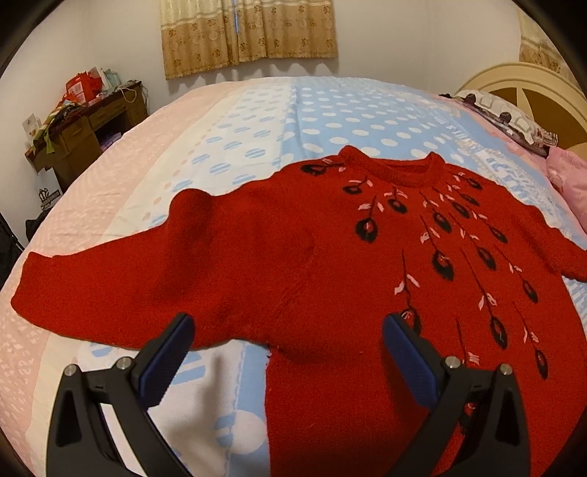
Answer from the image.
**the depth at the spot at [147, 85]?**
141.3 cm

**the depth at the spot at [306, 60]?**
139.9 cm

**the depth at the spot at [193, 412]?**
10.3 cm

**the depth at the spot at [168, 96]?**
156.0 cm

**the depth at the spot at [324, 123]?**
38.2 cm

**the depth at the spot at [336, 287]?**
14.9 cm

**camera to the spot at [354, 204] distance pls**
21.1 cm

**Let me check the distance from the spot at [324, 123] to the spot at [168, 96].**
209.7 cm

